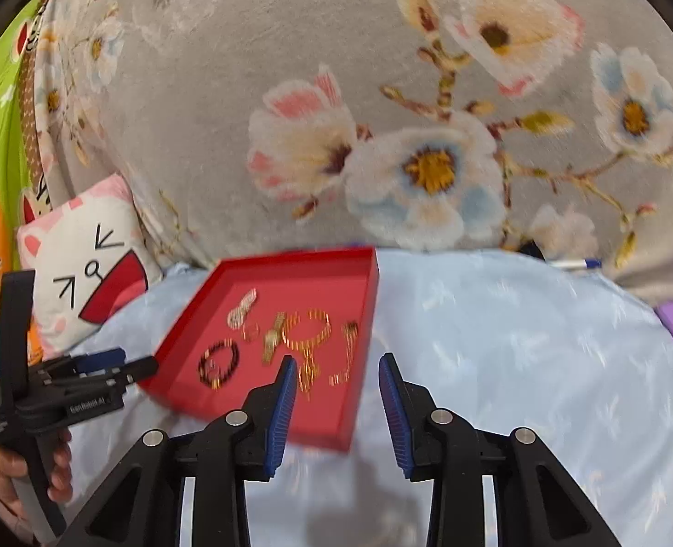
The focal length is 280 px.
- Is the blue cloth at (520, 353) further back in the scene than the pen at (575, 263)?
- No.
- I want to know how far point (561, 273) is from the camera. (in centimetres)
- 28.8 centimetres.
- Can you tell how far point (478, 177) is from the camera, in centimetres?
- 31.6 centimetres.
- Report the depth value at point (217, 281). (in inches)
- 16.1 inches.
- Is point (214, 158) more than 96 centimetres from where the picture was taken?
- No.
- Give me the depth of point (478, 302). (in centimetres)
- 30.0 centimetres.
